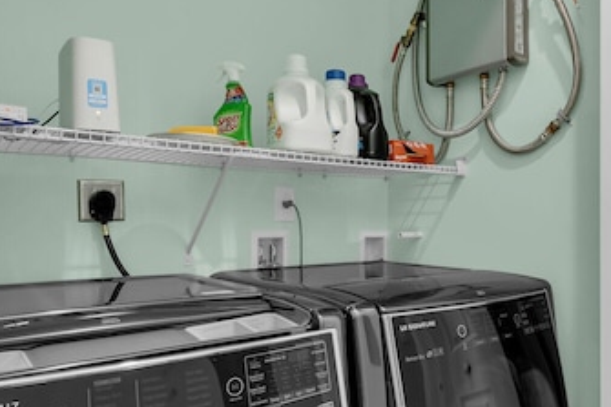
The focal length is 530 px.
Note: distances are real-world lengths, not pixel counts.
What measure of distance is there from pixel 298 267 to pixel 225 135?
0.58 m

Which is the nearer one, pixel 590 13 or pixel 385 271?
pixel 590 13

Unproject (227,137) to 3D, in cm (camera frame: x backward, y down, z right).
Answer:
(-153, -18, -21)

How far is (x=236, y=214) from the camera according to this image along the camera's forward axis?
6.22 ft

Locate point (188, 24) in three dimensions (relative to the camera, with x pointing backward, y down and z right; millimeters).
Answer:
(-1850, -586, -369)

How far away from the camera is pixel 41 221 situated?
5.25 ft

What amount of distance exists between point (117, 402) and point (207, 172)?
1073 mm

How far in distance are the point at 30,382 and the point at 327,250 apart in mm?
1350

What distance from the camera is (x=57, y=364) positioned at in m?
0.86

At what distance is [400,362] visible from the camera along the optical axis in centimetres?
122

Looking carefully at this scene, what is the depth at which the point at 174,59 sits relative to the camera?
5.95ft

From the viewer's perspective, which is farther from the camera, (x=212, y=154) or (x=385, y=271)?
(x=385, y=271)

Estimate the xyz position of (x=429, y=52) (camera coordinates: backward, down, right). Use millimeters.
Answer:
(-2001, -578, 484)

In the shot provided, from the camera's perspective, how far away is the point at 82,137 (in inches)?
52.1

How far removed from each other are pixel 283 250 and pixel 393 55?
953 mm

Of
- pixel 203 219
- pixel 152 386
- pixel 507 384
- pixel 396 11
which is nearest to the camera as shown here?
pixel 152 386

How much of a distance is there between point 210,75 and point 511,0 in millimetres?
1030

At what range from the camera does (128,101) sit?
5.70 feet

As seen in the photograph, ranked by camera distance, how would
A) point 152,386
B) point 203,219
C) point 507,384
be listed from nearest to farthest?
1. point 152,386
2. point 507,384
3. point 203,219

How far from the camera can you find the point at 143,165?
1.74m

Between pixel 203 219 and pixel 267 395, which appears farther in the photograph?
pixel 203 219

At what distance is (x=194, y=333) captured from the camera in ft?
3.38

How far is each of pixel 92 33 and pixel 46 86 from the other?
21 cm
